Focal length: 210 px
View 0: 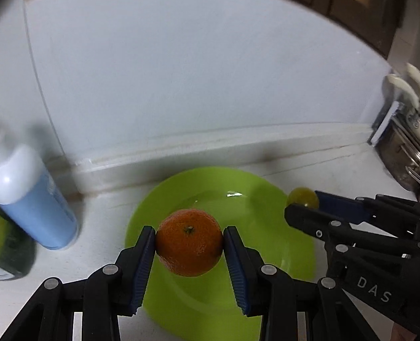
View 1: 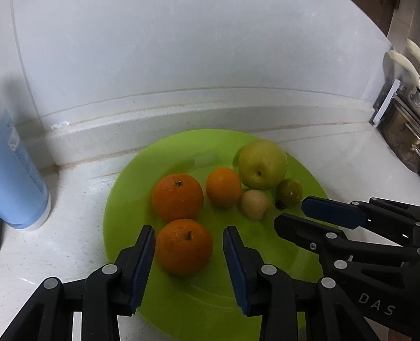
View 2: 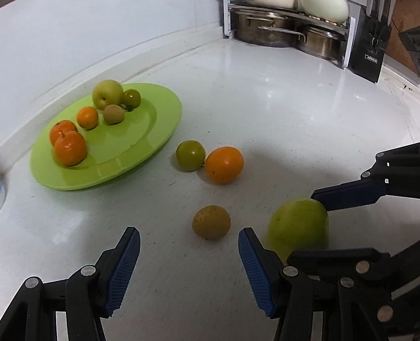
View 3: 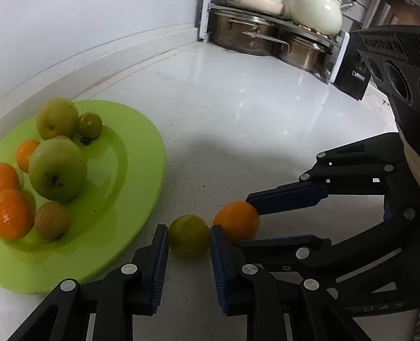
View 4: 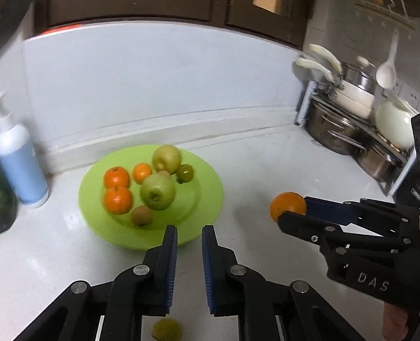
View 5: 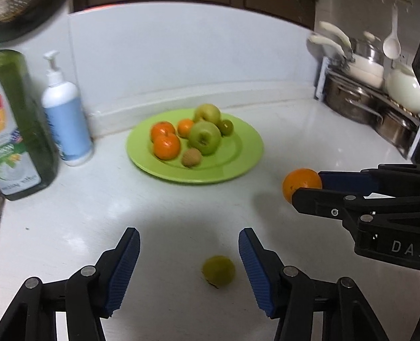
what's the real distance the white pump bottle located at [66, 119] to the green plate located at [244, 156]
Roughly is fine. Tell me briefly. Roughly 269 millimeters.
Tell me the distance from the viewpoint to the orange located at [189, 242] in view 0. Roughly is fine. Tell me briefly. The depth is 98 millimeters.
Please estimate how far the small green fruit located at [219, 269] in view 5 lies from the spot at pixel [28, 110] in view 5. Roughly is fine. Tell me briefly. 299 millimeters or so.
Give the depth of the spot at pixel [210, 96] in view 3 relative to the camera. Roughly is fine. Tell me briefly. 290 millimeters or so.
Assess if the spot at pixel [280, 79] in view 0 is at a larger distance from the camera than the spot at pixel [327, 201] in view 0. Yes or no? yes
